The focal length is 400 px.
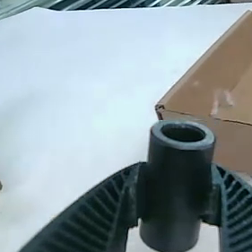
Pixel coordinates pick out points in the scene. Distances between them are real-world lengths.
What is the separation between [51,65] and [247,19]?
0.25 meters

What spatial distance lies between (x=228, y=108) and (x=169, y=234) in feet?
0.59

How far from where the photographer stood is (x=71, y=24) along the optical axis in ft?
2.01

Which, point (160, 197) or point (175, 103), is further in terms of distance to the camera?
point (175, 103)

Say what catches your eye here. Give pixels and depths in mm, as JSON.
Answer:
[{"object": "upright black sleeve", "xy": [178, 153], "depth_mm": 113}]

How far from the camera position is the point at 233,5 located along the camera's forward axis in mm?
480

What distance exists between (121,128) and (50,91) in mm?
132

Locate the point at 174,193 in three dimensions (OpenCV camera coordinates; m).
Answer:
(0.014, 0.020, 0.118)

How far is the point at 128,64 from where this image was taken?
42.4cm

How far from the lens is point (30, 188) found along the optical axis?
29.2 cm

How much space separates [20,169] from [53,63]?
0.21 metres

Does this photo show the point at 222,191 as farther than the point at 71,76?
No

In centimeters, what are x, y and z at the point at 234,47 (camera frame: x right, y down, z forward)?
(8.5, -6.2, 30.9)

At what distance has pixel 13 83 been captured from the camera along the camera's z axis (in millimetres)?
476

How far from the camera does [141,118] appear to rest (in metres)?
0.32

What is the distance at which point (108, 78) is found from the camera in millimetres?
408

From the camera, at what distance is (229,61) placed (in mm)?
303
